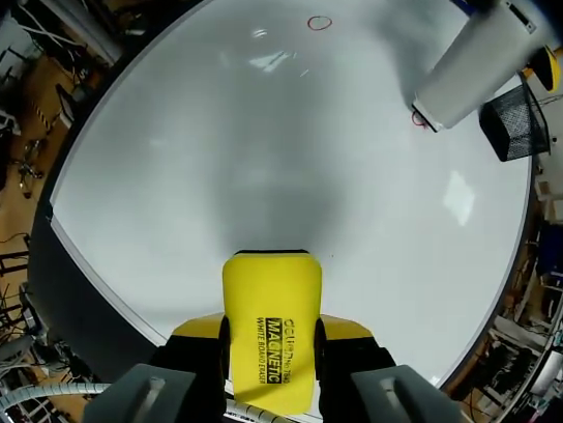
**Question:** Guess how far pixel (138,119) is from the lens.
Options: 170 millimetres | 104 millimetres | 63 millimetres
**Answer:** 170 millimetres

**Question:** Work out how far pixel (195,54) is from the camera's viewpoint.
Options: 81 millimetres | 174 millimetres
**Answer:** 174 millimetres

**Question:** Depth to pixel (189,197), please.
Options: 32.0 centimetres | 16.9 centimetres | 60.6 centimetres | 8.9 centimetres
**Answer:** 16.9 centimetres

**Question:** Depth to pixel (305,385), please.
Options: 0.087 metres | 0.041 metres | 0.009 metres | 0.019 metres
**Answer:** 0.087 metres

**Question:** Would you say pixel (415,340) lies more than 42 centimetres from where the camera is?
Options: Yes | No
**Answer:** No

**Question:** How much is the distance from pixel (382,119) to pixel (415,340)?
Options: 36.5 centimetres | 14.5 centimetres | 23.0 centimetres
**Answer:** 23.0 centimetres

